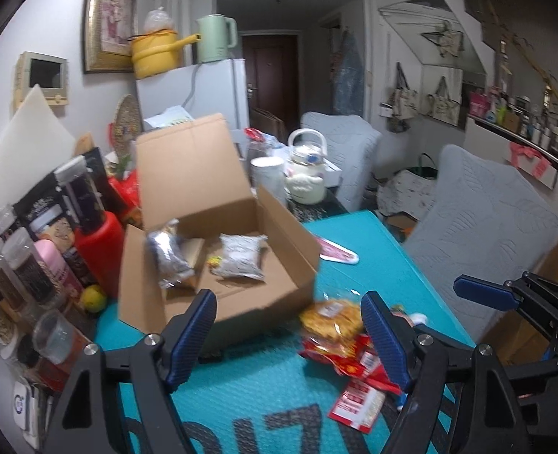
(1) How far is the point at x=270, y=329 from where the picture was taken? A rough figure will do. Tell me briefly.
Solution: It's about 12 in away.
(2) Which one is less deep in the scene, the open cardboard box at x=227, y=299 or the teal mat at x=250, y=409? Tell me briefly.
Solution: That would be the teal mat.
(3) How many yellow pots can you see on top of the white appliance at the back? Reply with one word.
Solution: One
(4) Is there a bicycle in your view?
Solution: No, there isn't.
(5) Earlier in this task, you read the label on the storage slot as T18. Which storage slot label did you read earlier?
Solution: The storage slot label was T18.
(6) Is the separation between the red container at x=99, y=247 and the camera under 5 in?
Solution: no
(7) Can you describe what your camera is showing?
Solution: Your black gripper fingers reach over a table with a teal covering, where an open cardboard box with plastic-wrapped items inside sits beside some snack packets, jars and a kettle in a cluttered kitchen.
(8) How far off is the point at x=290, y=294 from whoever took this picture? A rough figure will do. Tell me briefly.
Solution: Somewhere near 11 in.
